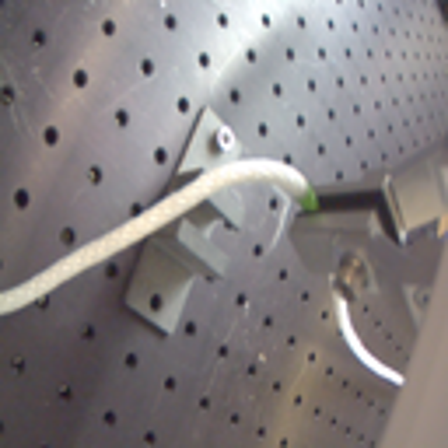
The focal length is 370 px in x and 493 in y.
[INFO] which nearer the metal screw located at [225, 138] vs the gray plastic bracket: The gray plastic bracket.
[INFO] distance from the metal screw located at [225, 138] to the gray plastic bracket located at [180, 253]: 2 in.
